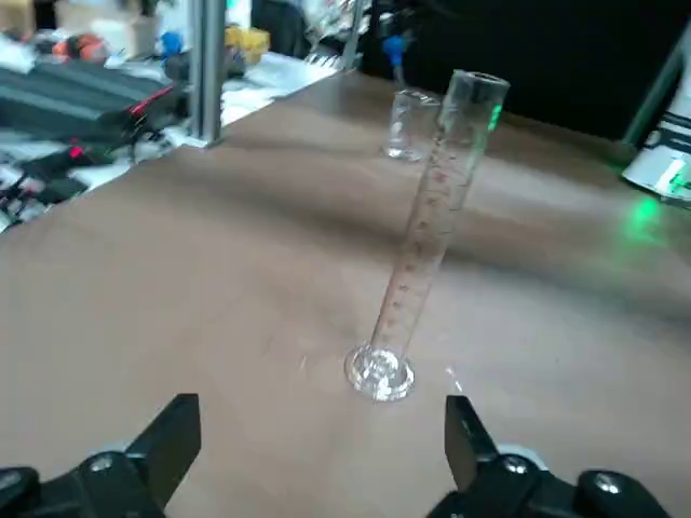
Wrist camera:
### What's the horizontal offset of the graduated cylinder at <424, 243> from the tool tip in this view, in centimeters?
Right: 5.7 cm

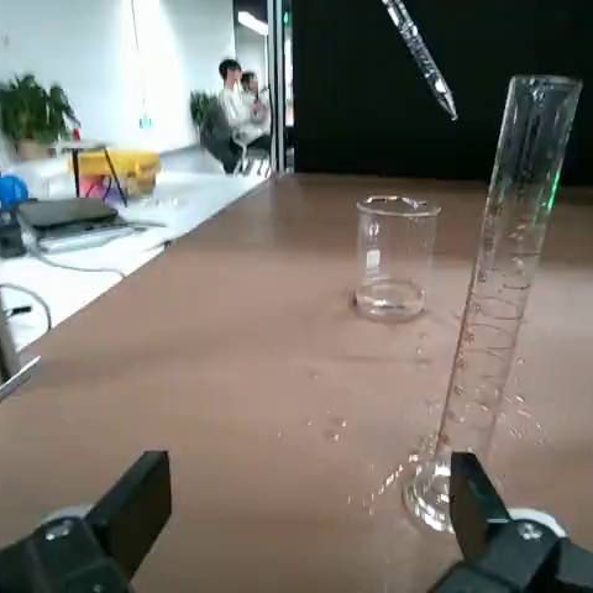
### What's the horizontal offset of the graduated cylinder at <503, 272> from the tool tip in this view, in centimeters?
Right: 8.1 cm

